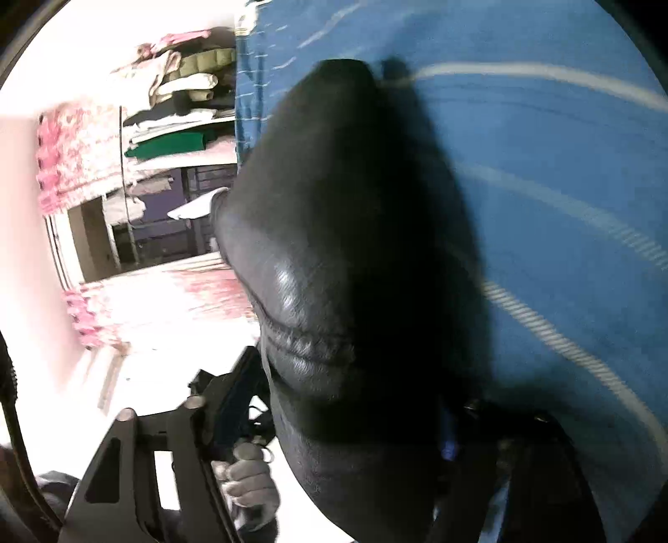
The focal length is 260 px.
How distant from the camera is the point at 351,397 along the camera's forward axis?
0.206 ft

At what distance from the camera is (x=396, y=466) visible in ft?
0.183

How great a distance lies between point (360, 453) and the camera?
0.058 metres

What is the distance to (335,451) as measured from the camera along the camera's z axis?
6.1cm

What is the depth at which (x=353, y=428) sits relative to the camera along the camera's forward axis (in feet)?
0.198

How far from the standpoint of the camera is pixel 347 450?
6.0cm
